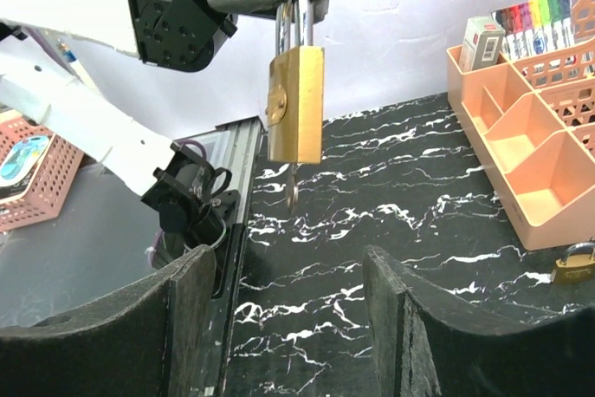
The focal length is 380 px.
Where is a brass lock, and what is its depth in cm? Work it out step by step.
Position in the image: (294, 113)
Opposite edges: (293, 162), (296, 46)
Size in the image = √((296 − 293)² + (162 − 46)²) = 116 px
Physical size ≈ 3.9 cm
Distance from the camera = focal length × physical size ÷ size in the image = 380 × 3.9 ÷ 116 = 12.8 cm
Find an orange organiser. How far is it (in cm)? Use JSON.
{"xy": [577, 165], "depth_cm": 38.5}
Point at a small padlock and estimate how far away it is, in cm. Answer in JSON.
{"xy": [574, 270], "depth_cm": 35.4}
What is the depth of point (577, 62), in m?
0.503
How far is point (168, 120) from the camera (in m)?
0.772
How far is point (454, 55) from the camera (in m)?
0.569
